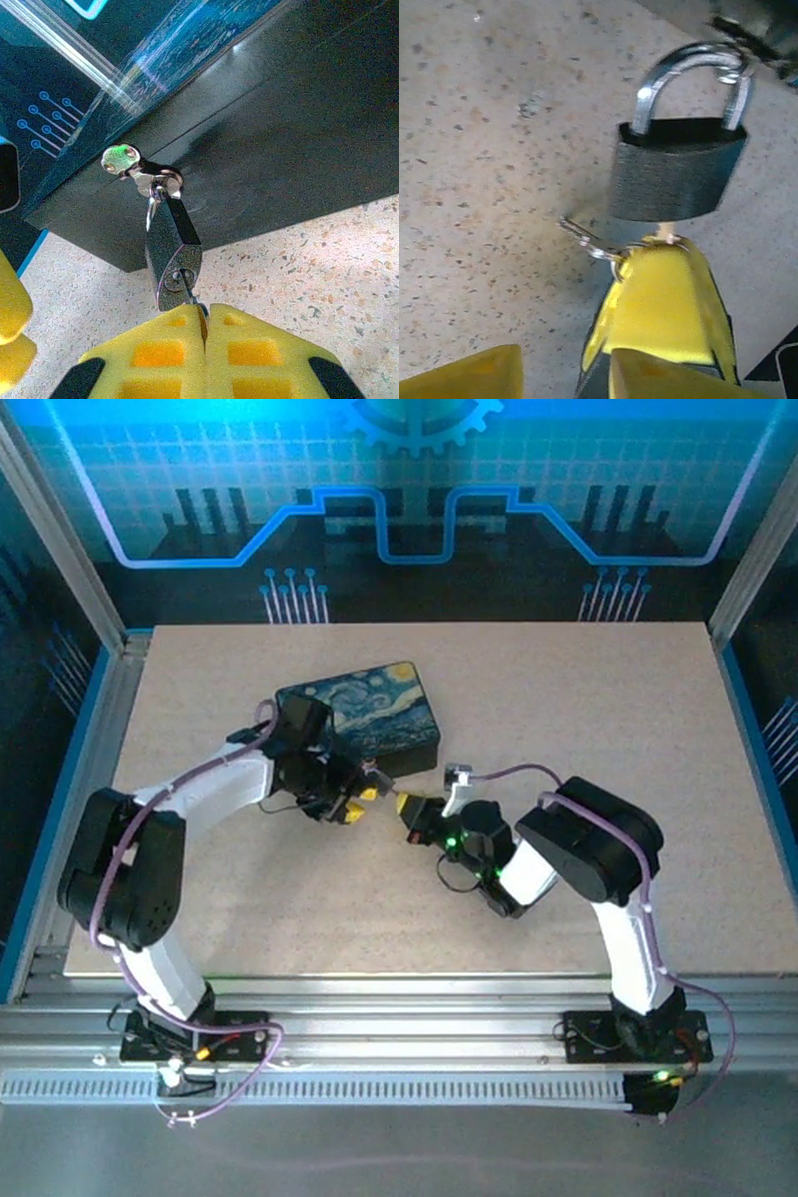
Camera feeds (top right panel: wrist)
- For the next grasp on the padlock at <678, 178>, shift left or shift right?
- Right.
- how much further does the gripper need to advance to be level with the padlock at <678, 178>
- 0.030m.
